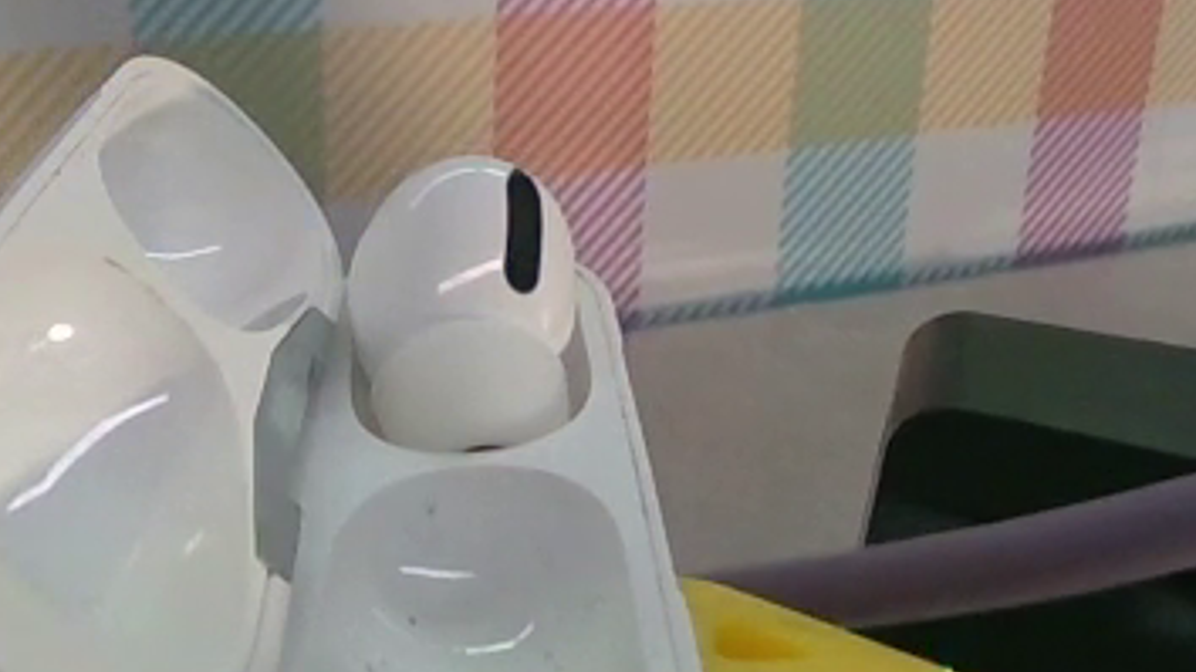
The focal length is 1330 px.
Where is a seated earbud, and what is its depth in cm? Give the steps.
Pixel: (467, 251)
Edges: (349, 305), (572, 305)
Span in the image = 572 - 349 = 223 px
Physical span ~ 1.4 cm
Depth = focal length * physical span / span in the image = 1330 * 1.4 / 223 = 8.3 cm
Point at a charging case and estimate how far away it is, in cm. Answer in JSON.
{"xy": [106, 538], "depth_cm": 5.9}
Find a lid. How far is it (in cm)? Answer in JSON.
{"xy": [82, 410], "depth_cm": 6.4}
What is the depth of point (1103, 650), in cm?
18.7
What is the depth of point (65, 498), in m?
0.059
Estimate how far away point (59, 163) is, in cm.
7.6
